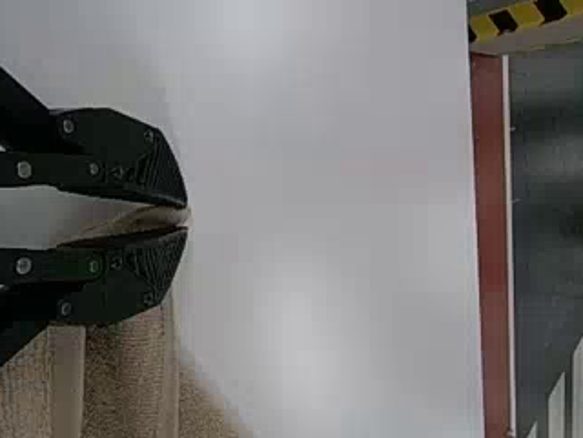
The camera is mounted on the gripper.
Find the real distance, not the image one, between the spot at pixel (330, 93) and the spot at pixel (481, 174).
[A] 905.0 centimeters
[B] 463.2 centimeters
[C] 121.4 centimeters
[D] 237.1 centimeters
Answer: [D] 237.1 centimeters
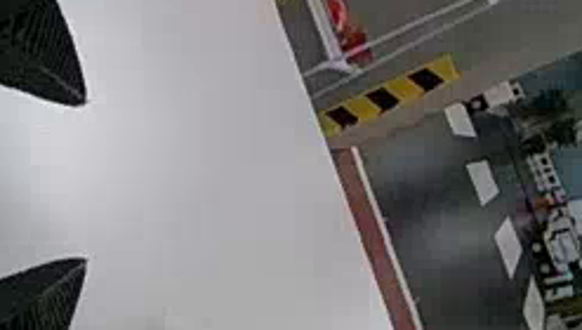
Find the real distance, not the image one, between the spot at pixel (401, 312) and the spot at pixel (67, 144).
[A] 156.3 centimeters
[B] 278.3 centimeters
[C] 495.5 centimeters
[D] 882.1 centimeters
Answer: [B] 278.3 centimeters
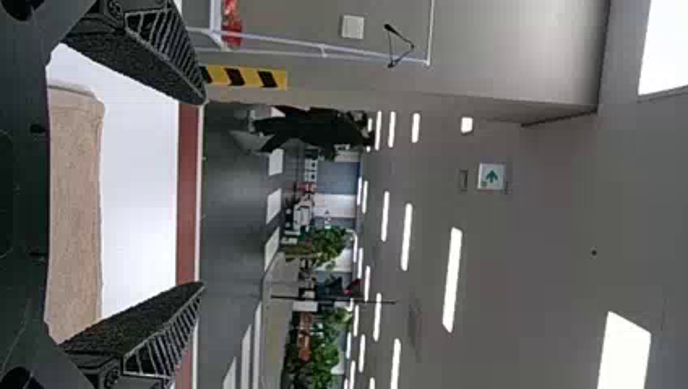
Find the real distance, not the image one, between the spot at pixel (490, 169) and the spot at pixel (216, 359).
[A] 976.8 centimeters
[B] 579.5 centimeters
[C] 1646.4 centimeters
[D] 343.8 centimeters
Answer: [D] 343.8 centimeters
